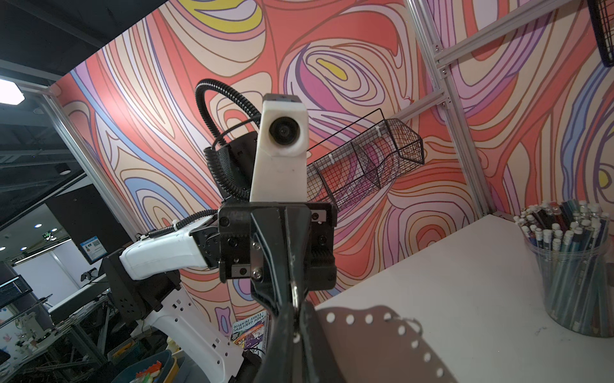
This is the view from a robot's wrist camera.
So is the spot at pixel (x=220, y=303) further from the camera than 100 cm, would you say?

Nope

Say which is nearer to the lens: the spot at pixel (x=289, y=119) or the spot at pixel (x=128, y=186).

The spot at pixel (x=289, y=119)

Give the depth of the spot at pixel (x=516, y=60) relative to the camera. [centimeters]

~44.8 cm

